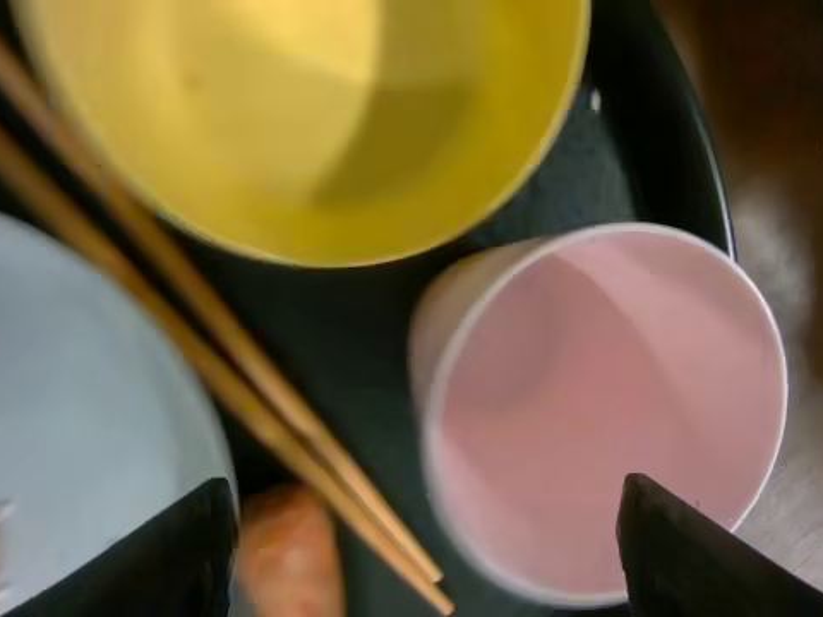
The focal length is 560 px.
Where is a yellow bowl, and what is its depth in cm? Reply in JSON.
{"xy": [294, 103], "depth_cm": 16.5}
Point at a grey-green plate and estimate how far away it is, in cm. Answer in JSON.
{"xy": [36, 377], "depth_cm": 16.3}
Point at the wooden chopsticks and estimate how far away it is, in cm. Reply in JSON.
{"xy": [184, 276], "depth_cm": 16.6}
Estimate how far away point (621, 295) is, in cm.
15.1
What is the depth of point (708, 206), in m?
0.181
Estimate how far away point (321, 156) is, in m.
0.168
